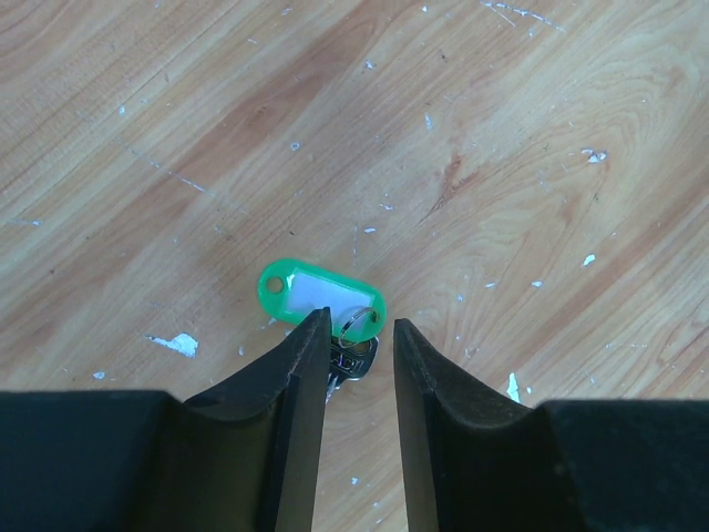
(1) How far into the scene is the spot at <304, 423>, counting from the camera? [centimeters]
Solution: About 9.1 centimetres.
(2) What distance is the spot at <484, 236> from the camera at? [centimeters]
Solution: I'd say 17.2 centimetres.
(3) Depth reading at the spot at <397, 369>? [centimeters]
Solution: The camera is 12.7 centimetres from the spot at <397, 369>.
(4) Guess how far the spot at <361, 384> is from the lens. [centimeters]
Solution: I'd say 16.8 centimetres.
